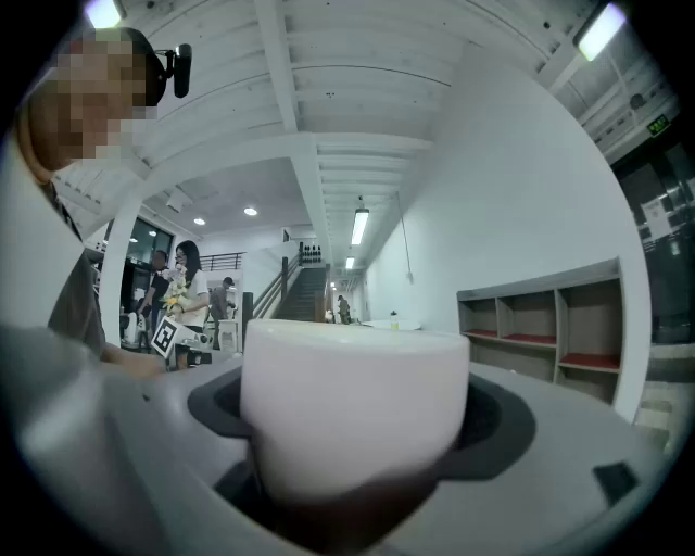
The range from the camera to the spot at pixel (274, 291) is 4.1 metres.
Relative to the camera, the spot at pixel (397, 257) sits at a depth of 2.4 metres.
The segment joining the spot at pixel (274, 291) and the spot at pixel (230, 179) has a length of 4.0 metres.
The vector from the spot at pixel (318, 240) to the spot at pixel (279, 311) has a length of 2.2 metres.
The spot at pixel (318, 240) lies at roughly 3.2 metres from the camera.
